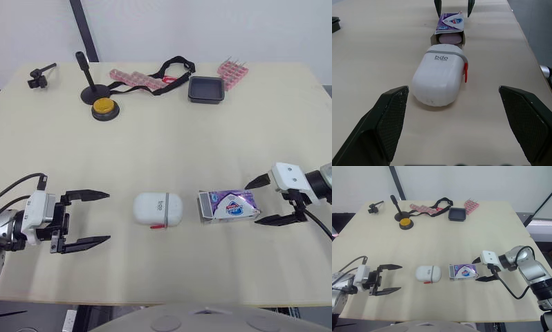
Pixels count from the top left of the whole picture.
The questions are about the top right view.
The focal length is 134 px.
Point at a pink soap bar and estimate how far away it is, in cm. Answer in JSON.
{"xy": [449, 38], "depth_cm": 27.3}
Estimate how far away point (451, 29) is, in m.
0.27
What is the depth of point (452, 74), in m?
0.17
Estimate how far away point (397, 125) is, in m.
0.08
